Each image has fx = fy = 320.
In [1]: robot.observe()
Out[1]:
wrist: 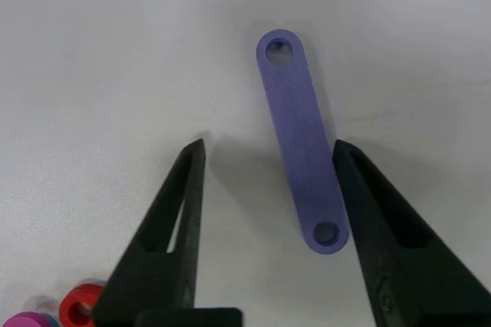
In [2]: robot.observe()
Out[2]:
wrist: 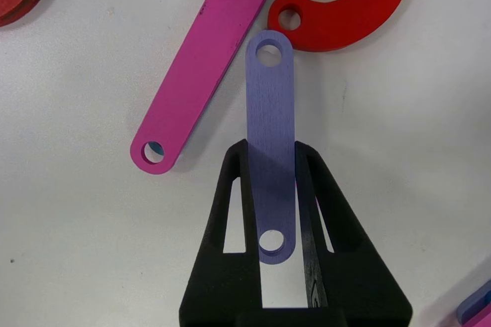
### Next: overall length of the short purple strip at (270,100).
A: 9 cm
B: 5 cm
A: 9 cm

